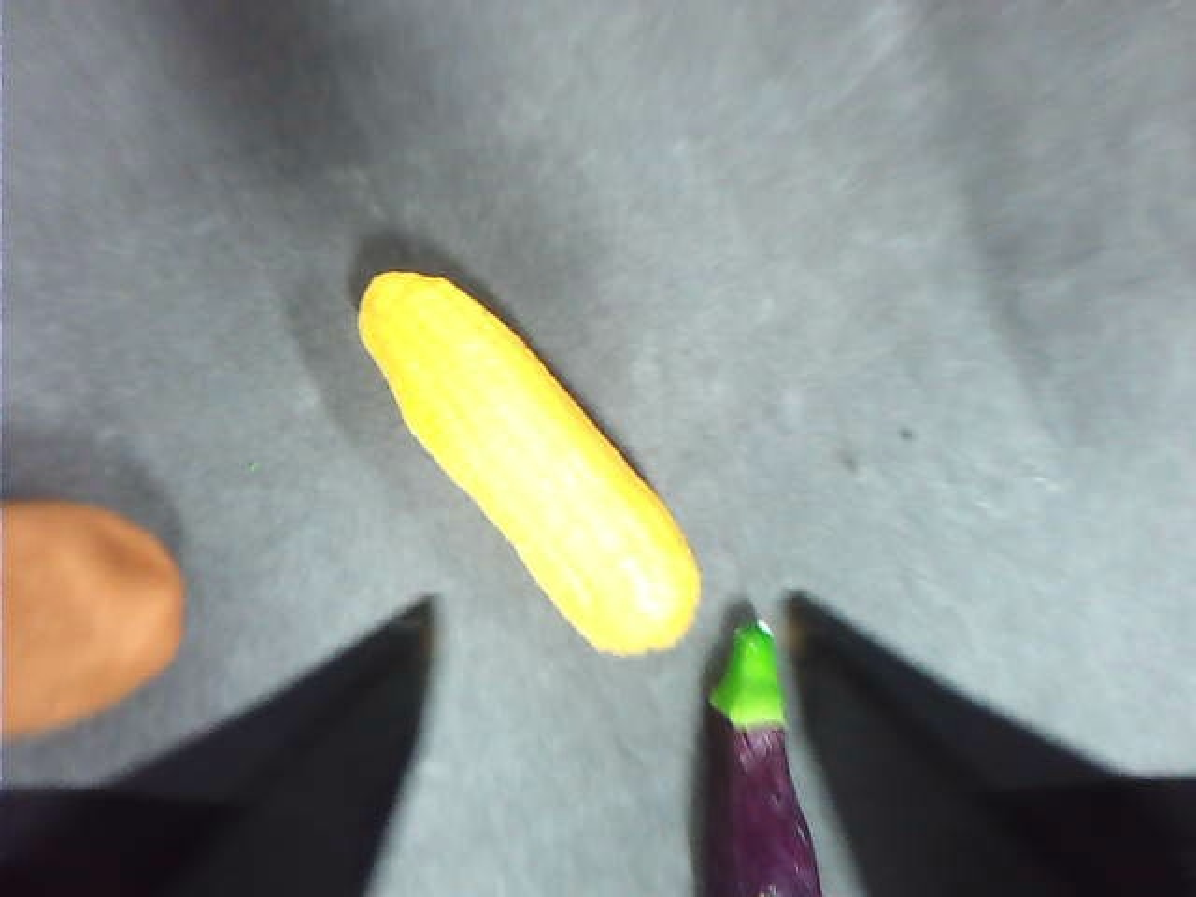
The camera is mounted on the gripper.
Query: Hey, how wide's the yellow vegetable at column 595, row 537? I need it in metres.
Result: approximately 0.041 metres
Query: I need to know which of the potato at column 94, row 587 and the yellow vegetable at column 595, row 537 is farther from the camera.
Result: the yellow vegetable
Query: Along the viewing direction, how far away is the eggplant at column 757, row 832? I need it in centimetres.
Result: approximately 25.9 centimetres
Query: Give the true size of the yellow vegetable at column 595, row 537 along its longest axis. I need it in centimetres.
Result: approximately 13.5 centimetres
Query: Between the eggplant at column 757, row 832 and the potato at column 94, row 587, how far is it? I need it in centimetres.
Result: approximately 19.5 centimetres
